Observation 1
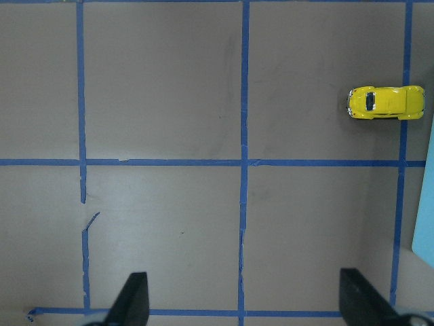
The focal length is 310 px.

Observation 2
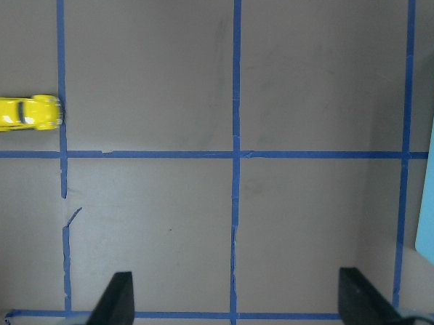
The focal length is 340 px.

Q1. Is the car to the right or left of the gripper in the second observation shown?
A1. left

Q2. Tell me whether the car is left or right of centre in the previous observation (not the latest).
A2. right

